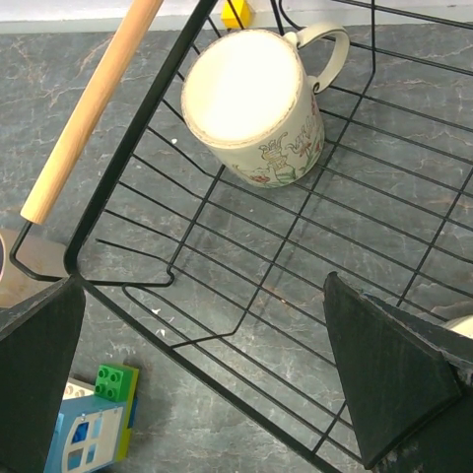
Sweeping a vertical line from the image's left edge toward its right, would it reach the cream ceramic mug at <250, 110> before the green toy block at <114, 376>?
1. yes
2. no
-> 2. no
In a top-to-bottom list of what's in the photo, would the cream ceramic mug be placed after the green toy block at <114, 376>?
1. yes
2. no
-> 2. no
If a cloth were dragged sideways across the view toward the right, which would be the final one it met, the cream ceramic mug or the green toy block at <114, 376>?
1. the green toy block
2. the cream ceramic mug
-> 2. the cream ceramic mug
